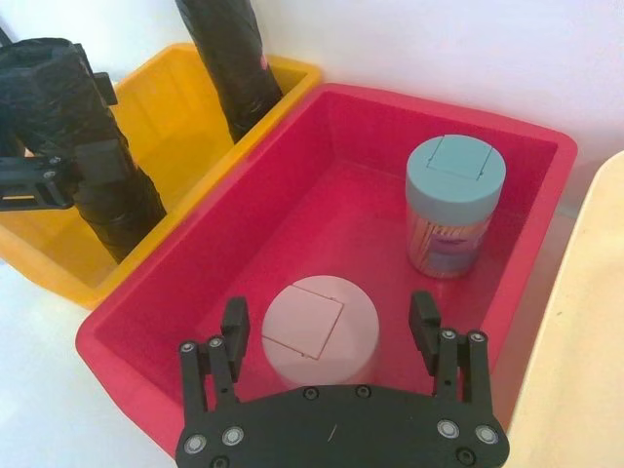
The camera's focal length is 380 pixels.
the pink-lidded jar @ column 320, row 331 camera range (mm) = 156
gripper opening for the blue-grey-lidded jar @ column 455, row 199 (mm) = 45
